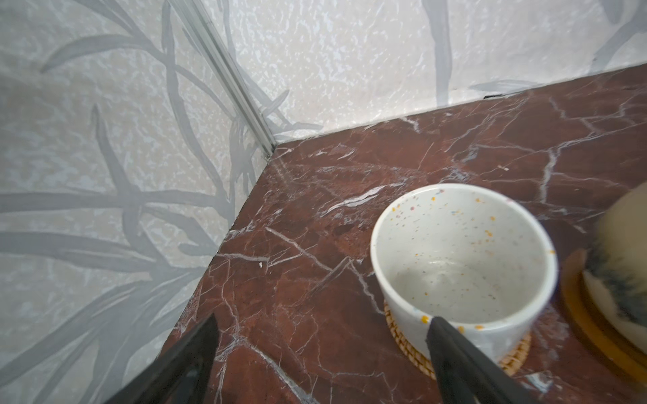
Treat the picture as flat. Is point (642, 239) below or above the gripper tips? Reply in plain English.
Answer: In the picture, point (642, 239) is above the gripper tips.
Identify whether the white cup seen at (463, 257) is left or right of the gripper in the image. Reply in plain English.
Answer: In the photo, the white cup seen at (463, 257) is found to the right of the gripper.
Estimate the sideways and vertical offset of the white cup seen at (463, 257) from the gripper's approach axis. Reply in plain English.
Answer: The in-plane displacement from the gripper axis to the white cup seen at (463, 257) amounts to 12.1cm right and 3.9cm down.
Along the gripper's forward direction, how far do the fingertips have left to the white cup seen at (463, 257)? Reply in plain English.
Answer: Along the gripper's pointing direction, the white cup seen at (463, 257) lies ahead of the fingertips by 9.0cm.
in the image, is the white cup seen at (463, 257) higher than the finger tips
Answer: Yes.
